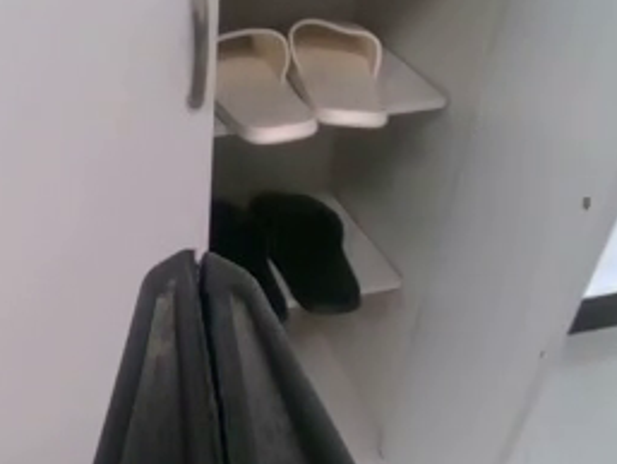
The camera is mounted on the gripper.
Relative to the camera, is the surface at <406, 128> nearer than the surface at <138, 54>?
Answer:
no
Camera-to-surface at <145, 119> range? [millimetres] Tell me briefly.
Answer:
I'd estimate 548 mm.
Tell me whether the surface at <615, 27> is closer to the camera than the surface at <416, 87>.
Answer:
yes
How distant is the surface at <416, 87> from the surface at <32, 308>? [millimetres] Tell me briefly.
Answer:
Best guess: 387 mm.
Is the gap between the camera and the surface at <32, 308> smaller than 1000 mm?
Answer:
yes
Depth of the surface at <85, 332> from the viewer? [millimetres] Tell me briefly.
Answer:
About 629 mm.
